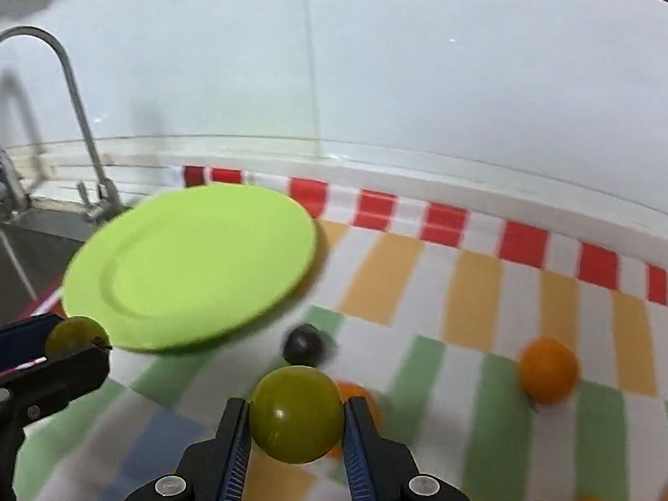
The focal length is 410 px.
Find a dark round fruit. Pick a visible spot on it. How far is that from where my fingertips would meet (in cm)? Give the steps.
Where the fingertips would meet: at (299, 412), depth ≈ 12.9 cm
Dark round fruit: at (306, 344), depth ≈ 24.1 cm
Ahead = object depth − fingertip depth = 24.1 − 12.9 = 11.2 cm
Right of the fingertips ≈ 0.5 cm
Down from the fingertips ≈ -1.0 cm
Distance = √(ahead² + right² + down²) = √(11.2² + 0.5² + (-1.0)²) = 11.3 cm
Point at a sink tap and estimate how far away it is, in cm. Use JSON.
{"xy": [108, 203], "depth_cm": 41.5}
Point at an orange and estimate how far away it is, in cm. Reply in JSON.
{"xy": [548, 368], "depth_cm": 19.6}
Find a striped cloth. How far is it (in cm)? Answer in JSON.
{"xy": [427, 296], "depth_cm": 29.1}
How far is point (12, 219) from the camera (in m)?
0.532
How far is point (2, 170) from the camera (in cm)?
49.2
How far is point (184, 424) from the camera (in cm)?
22.7
